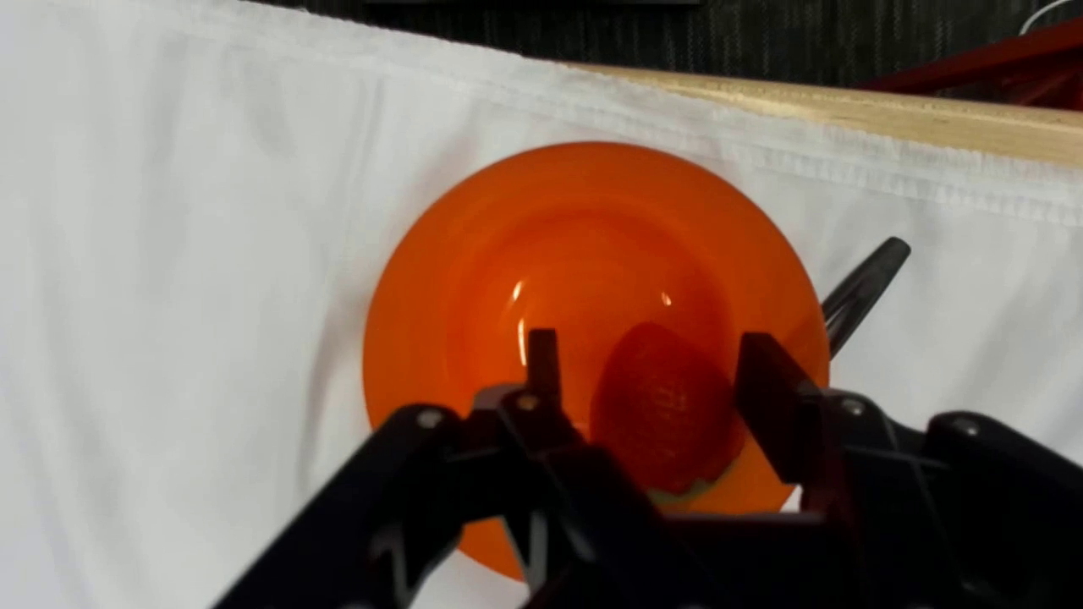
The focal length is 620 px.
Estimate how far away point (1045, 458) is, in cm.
10.8
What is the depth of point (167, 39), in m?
0.20
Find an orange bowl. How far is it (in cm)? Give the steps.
Pixel: (592, 182)
Edges: (364, 338), (787, 242)
Span in pixels = sqrt((787 - 364)**2 + (338 - 242)**2) = 434 px
Physical span ~ 12.2 cm
Depth = focal length * physical span / span in pixels = 620 * 12.2 / 434 = 17.4 cm
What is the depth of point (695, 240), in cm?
17.5
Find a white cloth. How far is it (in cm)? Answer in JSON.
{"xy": [195, 253], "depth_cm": 21.1}
